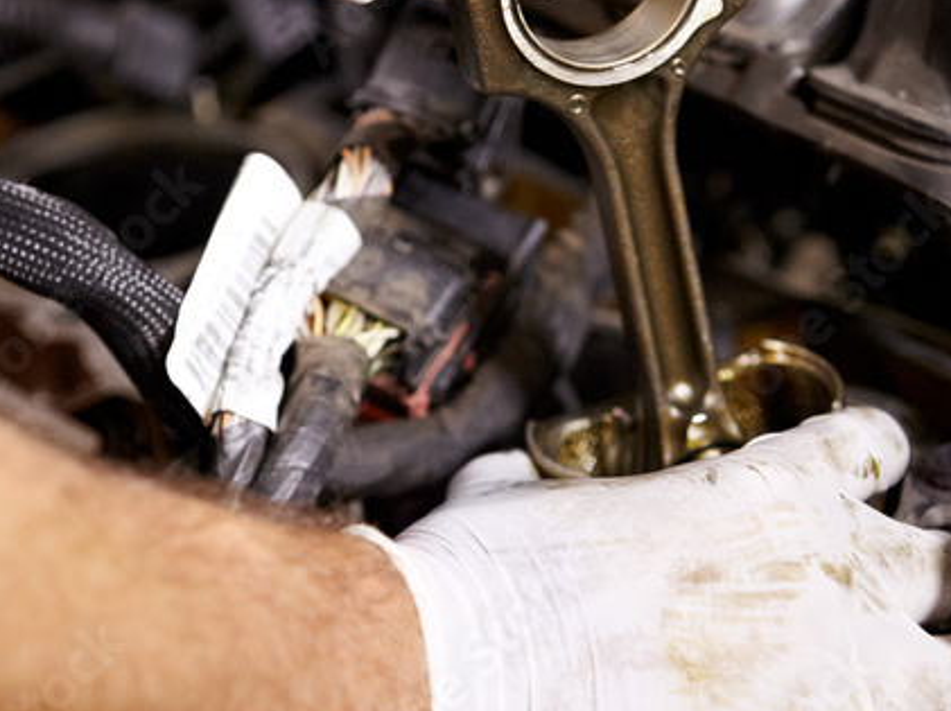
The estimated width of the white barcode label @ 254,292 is 29 mm.
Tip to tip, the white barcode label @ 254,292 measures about 62 mm.
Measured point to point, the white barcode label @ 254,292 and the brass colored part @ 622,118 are 102 mm apart.
